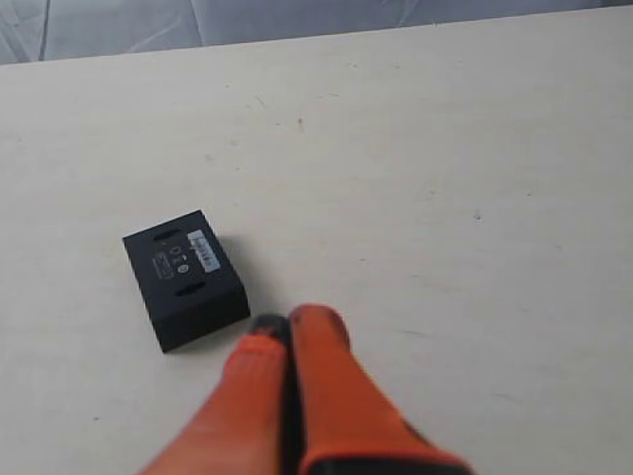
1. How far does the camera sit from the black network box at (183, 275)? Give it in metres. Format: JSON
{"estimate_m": 0.367}
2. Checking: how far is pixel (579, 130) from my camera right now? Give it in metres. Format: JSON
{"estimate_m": 0.479}
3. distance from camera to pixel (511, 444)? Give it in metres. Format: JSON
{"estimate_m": 0.297}
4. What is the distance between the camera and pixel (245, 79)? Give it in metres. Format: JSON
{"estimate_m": 0.610}
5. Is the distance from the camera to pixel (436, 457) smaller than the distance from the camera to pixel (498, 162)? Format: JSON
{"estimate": true}
